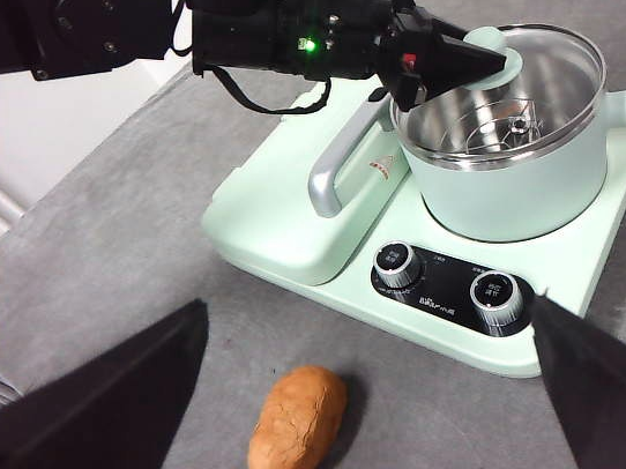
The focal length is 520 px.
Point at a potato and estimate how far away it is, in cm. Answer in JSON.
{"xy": [299, 419], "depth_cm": 37.7}
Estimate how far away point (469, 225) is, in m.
0.403
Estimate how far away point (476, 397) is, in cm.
38.8
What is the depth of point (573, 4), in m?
0.677
